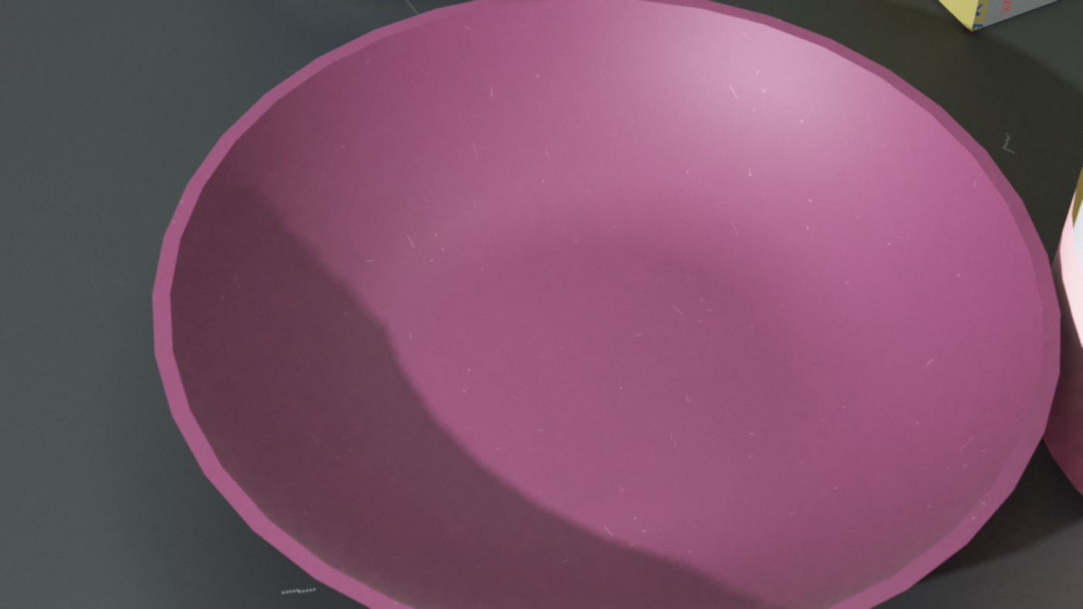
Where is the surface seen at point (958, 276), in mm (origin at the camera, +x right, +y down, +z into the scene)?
(76, -5, 353)

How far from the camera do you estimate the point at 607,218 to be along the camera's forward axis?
38.5 centimetres

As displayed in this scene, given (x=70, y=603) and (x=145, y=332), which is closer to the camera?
(x=70, y=603)

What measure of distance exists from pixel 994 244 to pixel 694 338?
0.058 metres

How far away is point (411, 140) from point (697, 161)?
0.057 meters

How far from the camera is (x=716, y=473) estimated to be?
343mm

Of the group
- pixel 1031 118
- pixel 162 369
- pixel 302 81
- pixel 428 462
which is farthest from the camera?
pixel 1031 118

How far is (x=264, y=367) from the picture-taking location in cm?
34.3

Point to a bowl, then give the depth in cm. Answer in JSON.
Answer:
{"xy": [606, 315], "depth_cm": 36.7}

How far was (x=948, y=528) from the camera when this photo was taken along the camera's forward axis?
0.995 ft

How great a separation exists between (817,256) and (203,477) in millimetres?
124

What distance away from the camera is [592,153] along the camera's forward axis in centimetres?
38.8

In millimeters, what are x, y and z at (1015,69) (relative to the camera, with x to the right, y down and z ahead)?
(104, -52, 423)

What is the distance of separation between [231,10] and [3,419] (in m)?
0.121

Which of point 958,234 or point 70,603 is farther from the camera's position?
point 958,234

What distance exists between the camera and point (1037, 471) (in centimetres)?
34.9

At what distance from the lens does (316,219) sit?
36.7cm

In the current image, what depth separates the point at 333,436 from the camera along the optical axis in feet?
1.121
